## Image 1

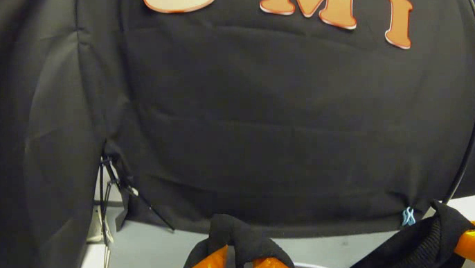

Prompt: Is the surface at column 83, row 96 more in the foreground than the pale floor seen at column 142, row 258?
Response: Yes

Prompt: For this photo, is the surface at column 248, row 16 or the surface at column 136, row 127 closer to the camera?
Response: The surface at column 248, row 16

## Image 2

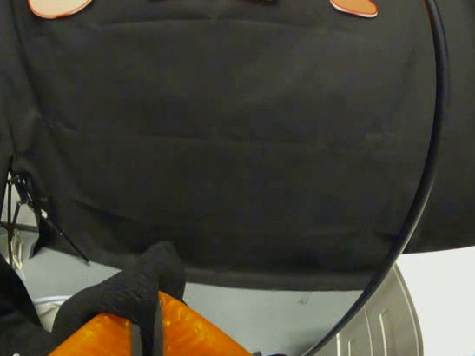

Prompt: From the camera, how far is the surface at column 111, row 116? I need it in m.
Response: Approx. 0.751 m

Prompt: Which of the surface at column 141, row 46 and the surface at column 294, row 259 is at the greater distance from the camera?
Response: The surface at column 294, row 259

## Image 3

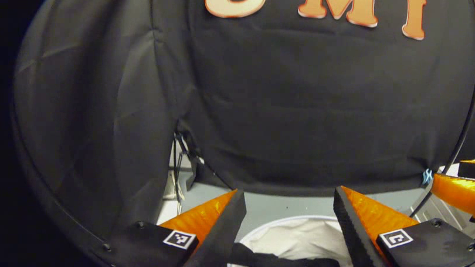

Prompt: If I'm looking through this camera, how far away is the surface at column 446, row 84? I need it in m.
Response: Approx. 0.430 m

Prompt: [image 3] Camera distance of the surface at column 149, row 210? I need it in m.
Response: Approx. 0.843 m

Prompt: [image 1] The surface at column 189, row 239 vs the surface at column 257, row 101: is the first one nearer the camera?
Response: No

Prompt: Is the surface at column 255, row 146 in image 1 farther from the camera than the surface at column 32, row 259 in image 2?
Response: No

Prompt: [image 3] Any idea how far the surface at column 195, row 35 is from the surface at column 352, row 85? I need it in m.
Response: Approx. 0.712 m

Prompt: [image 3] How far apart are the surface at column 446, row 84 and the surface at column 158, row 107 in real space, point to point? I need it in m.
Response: Approx. 1.396 m

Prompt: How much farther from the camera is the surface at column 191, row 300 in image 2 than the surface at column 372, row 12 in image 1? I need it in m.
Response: 0.468 m

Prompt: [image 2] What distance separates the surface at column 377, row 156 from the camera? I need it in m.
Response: Approx. 0.856 m

